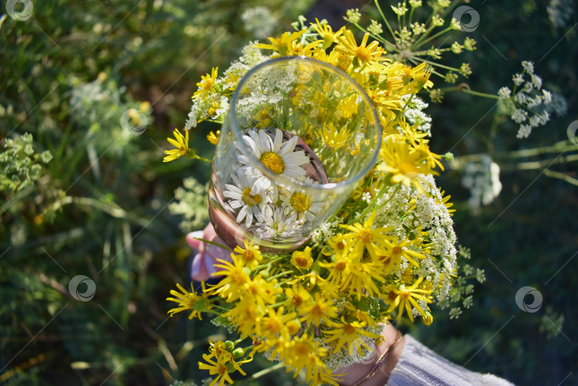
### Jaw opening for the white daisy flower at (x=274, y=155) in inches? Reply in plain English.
I'd say 1.6 inches.

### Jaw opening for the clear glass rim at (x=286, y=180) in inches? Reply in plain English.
I'd say 3.0 inches.

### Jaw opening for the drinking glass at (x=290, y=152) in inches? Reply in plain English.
I'd say 3.1 inches.

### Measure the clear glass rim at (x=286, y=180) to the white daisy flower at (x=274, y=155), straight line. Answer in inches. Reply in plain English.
I'd say 1.9 inches.

